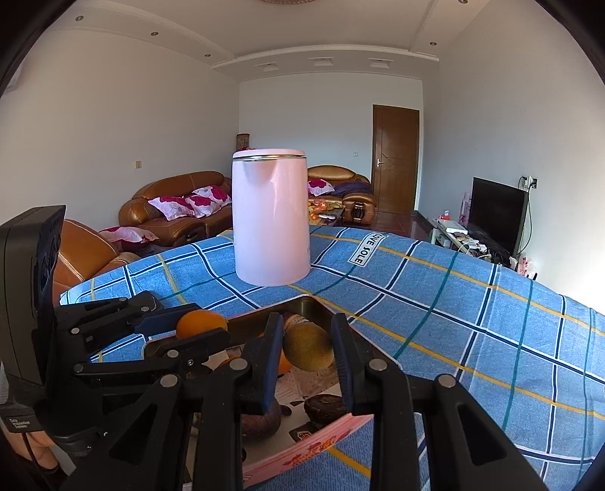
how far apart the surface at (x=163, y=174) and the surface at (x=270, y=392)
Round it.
Close to 333 cm.
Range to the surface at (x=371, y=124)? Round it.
Roughly 354 cm from the viewpoint.
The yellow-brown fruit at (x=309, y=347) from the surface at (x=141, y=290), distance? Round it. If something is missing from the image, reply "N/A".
Roughly 36 cm in a straight line.
